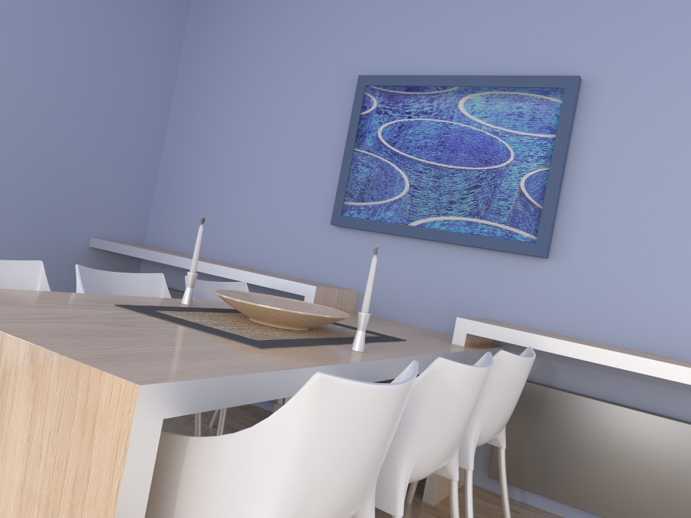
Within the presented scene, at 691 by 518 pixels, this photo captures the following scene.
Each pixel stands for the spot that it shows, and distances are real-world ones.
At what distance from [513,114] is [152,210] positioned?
2671mm

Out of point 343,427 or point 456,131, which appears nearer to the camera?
point 343,427

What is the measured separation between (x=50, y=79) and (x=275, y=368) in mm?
3042

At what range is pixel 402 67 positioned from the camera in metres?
3.48

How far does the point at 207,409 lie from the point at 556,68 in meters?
2.63

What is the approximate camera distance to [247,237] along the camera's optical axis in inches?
155

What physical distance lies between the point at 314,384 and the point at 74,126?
11.0ft

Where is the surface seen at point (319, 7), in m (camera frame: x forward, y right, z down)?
(3.82, -0.17, -1.61)

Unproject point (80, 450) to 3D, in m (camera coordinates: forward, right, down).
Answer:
(1.07, -0.47, 0.34)

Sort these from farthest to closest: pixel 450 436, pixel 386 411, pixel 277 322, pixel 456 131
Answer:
pixel 456 131 → pixel 277 322 → pixel 450 436 → pixel 386 411

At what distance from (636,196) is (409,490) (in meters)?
1.71

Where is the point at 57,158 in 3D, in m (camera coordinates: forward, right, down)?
(3.71, -1.78, -0.62)

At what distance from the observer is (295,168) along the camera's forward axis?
3790 millimetres

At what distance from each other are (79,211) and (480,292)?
8.52 ft

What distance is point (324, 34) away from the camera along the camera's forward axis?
3782mm

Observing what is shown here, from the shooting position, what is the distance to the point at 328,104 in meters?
3.71

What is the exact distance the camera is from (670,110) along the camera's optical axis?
2.77m

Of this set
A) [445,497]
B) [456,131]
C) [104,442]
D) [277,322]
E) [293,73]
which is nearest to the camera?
[104,442]

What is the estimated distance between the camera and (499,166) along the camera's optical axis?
10.1ft

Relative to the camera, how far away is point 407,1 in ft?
11.5

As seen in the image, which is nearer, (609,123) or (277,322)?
(277,322)

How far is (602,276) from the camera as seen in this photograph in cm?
284
